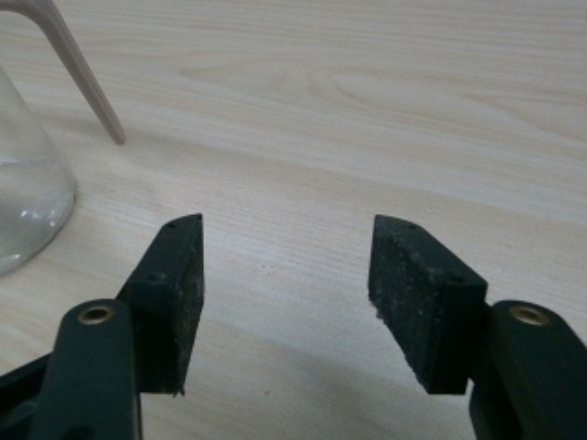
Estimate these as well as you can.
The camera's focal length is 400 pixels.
**Question:** what's the gap in depth from the surface at (573, 184) to the surface at (312, 101)
**Answer:** 0.04 meters

**Question:** What distance separates the surface at (158, 79) from the camera?
**Answer:** 0.23 meters

**Question:** Which is the far one, the surface at (230, 360) or the surface at (518, 242)?
**Answer:** The surface at (518, 242)

**Question:** Please determine how far apart the surface at (573, 184) and the surface at (158, 79) are.
**Answer:** 0.21 meters

